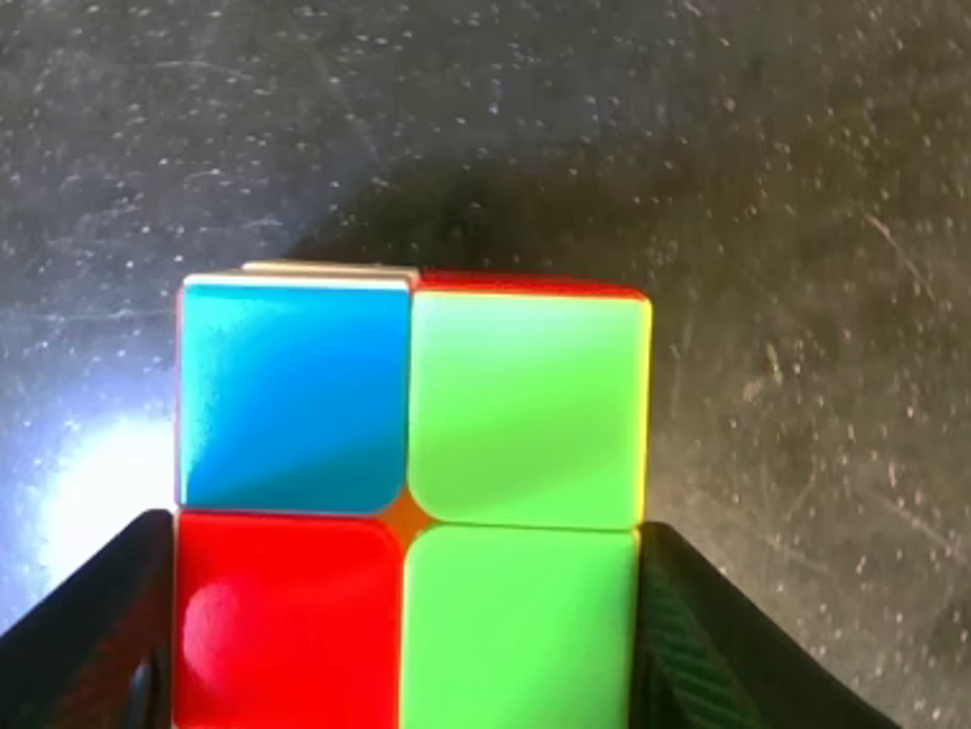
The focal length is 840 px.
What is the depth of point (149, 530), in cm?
8.8
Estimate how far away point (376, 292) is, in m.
0.09
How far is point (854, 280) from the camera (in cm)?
13.0
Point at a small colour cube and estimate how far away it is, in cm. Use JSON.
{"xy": [292, 413], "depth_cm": 8.5}
